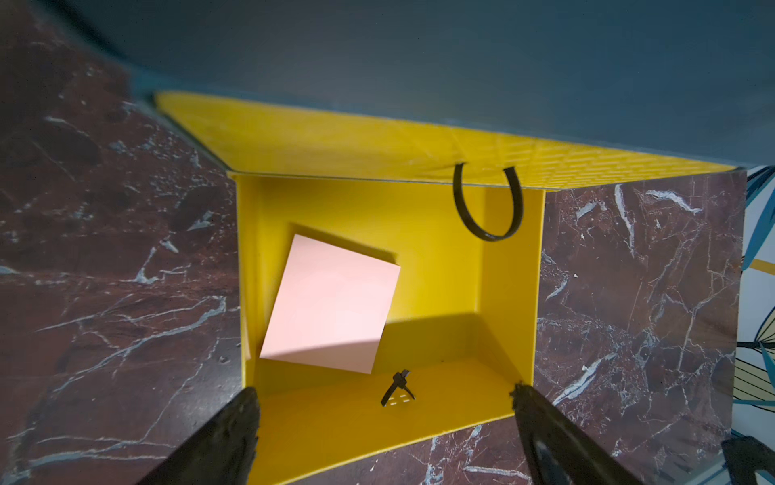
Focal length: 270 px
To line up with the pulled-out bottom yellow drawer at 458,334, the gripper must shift right.
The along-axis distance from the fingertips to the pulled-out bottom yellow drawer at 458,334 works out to 11.7 centimetres.
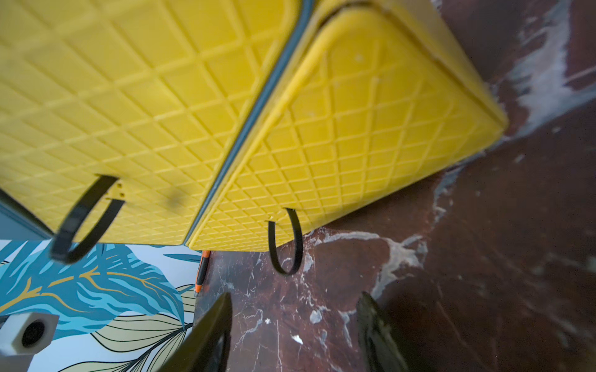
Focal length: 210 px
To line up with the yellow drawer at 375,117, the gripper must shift right.
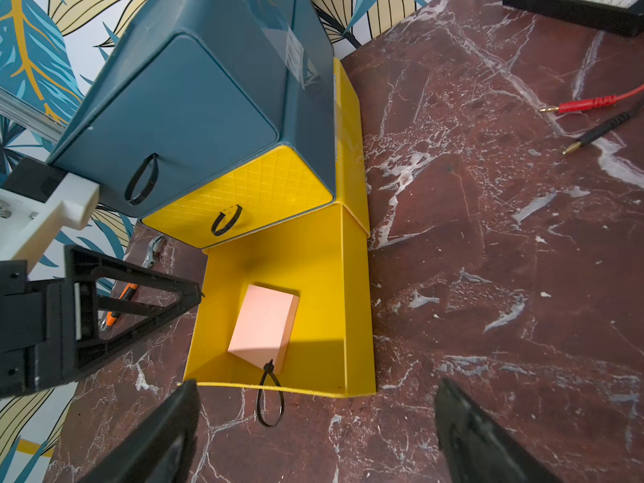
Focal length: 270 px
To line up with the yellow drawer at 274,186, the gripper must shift left.
